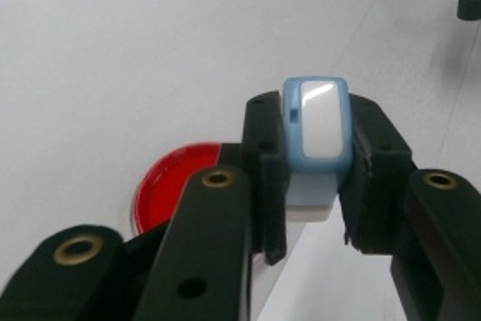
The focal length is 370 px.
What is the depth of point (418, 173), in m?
0.081
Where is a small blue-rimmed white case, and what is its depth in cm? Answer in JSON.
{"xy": [316, 106], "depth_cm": 9.8}
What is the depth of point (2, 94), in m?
0.242
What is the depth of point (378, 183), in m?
0.085
